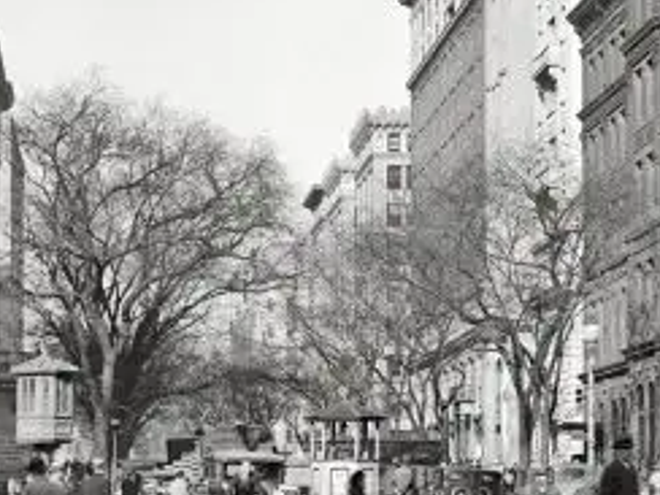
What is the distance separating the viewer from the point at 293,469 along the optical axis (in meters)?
75.5

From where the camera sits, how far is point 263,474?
53.1 metres

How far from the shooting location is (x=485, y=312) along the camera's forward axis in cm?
7963

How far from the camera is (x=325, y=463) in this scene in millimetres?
62217

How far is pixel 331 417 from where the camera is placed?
72.1 m

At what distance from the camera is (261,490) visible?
47744 mm
